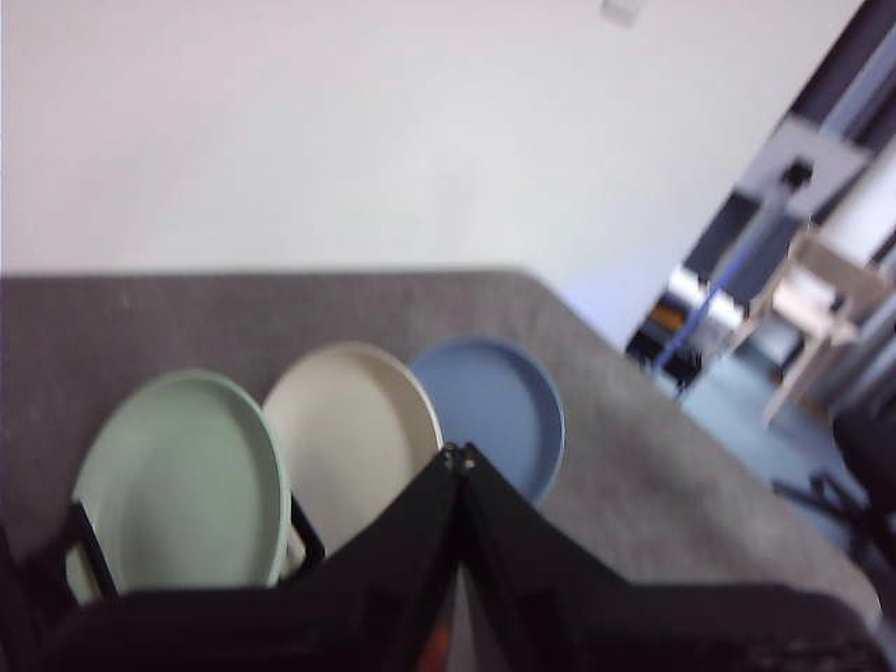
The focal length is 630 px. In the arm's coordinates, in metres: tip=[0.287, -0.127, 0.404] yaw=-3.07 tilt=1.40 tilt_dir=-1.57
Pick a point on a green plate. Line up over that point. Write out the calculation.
Green plate: pixel (184, 483)
Going straight down, the gripper lands: below the image
Error right in the image ≈ -0.097 m
Error up in the image ≈ 0.238 m
Image right, in the arm's axes = (cos(yaw), sin(yaw)) = (cos(-3.07), sin(-3.07)) = (-0.997, -0.072)
Image up, in the arm's axes = (-sin(yaw), cos(yaw)) = (0.072, -0.997)
Move = error right × image right + error up × image up = -0.097 × (-0.997, -0.072) + 0.238 × (0.072, -0.997) = (0.114, -0.230) m
New position = tip + move = (0.287, -0.127) + (0.114, -0.230) = (0.401, -0.357) m
Distance to move = √(0.114² + (-0.230)²) = 0.257 m
Lined up already (within 0.02 m)? 0.257 ≥ 0.02, so no
